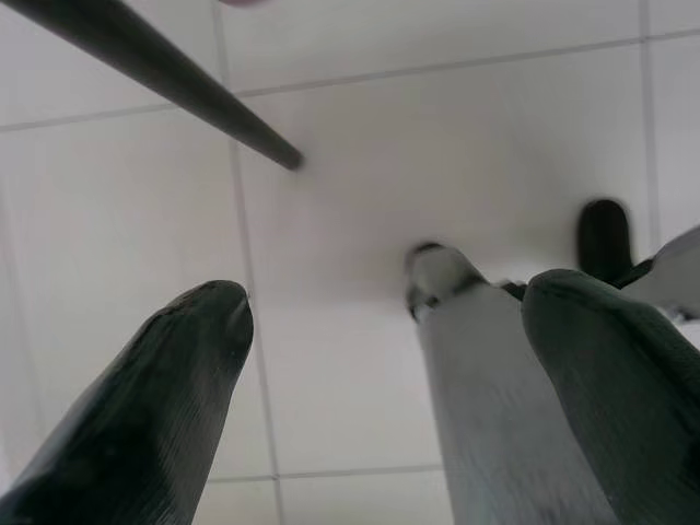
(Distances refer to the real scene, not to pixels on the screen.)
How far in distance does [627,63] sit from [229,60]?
52.7 cm

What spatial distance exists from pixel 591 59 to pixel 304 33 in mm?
380

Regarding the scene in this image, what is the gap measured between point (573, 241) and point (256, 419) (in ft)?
1.67

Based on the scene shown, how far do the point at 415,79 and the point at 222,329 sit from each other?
22.62 inches

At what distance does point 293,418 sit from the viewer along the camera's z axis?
25.48 inches

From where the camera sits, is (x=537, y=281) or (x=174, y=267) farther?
(x=174, y=267)

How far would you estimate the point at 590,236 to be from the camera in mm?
582

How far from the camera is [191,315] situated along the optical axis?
79mm

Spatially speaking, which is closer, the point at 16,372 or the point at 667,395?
the point at 667,395

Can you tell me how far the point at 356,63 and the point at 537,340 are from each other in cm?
56.5

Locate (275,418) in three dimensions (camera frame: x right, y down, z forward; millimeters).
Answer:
(-116, 223, 647)

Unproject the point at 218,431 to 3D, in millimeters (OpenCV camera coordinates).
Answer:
(-26, 32, 85)

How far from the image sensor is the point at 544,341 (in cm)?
9.5

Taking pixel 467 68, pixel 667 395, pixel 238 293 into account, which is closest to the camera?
pixel 667 395

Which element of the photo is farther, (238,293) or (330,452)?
(330,452)

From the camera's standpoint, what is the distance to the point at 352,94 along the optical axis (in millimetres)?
589

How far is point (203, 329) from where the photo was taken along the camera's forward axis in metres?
0.08

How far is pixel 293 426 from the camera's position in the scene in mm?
648

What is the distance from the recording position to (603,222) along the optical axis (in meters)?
0.57

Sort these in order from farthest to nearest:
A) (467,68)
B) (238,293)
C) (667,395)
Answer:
(467,68) → (238,293) → (667,395)

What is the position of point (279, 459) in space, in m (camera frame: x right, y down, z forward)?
(-0.110, 0.285, 0.650)

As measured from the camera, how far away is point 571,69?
0.59 metres

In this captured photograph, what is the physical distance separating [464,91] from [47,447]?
0.62 meters
